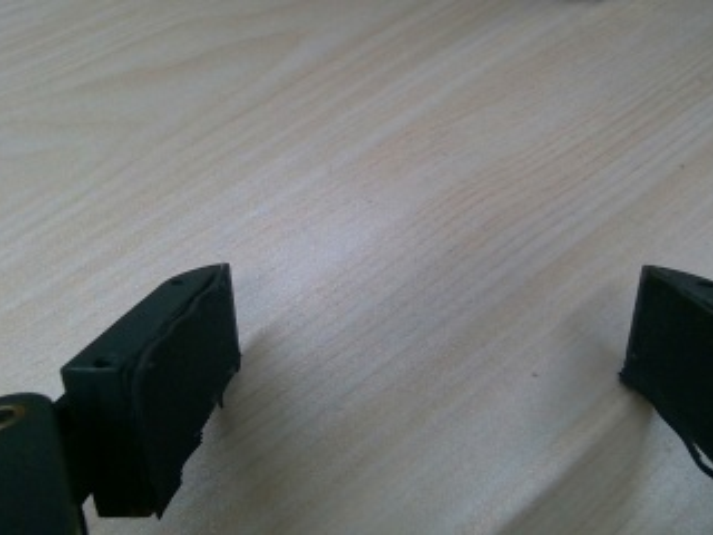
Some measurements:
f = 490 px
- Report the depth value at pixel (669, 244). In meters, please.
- About 0.110 meters
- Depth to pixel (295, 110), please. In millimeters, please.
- About 137 millimeters
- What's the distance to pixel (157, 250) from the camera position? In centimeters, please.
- About 11.9 centimeters
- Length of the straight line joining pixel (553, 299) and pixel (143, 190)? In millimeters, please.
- About 105 millimeters
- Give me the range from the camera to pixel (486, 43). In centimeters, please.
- About 14.6 centimeters
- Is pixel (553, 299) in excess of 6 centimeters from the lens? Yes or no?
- Yes
